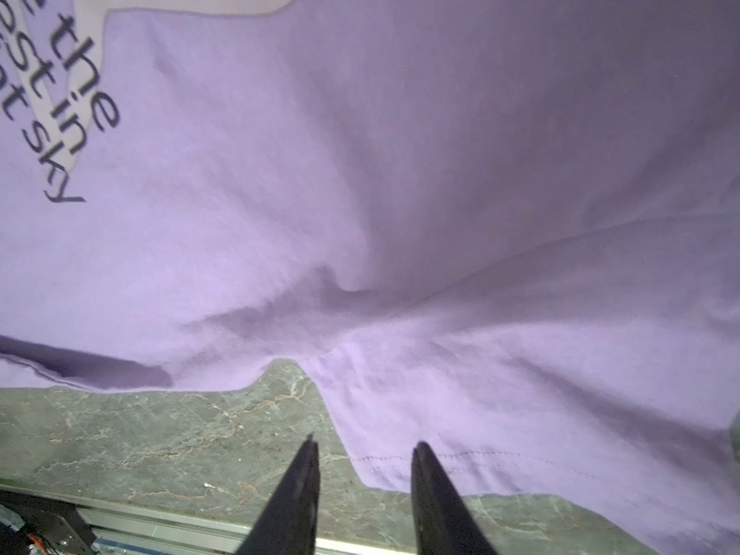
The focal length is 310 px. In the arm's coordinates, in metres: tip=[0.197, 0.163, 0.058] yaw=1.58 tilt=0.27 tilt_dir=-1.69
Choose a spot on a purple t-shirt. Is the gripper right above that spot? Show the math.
Purple t-shirt: at (497, 206)
Where the gripper would land: (392, 349)
Offset right in the picture ≈ 0.034 m
Offset up in the picture ≈ 0.062 m
Picture right, in the arm's axes = (cos(yaw), sin(yaw)) = (cos(1.58), sin(1.58)) = (-0.009, 1.000)
Picture up, in the arm's axes = (-sin(yaw), cos(yaw)) = (-1.000, -0.009)
Move = offset right * picture right + offset up * picture up = 0.034 * (-0.009, 1.000) + 0.062 * (-1.000, -0.009) = (-0.062, 0.033) m
New position = tip + move = (0.197, 0.163) + (-0.062, 0.033) = (0.135, 0.196) m
Length of the move = sqrt((-0.062)^2 + 0.033^2) = 0.070 m
Lined up (within 0.02 m)? 0.070 >= 0.02, so no
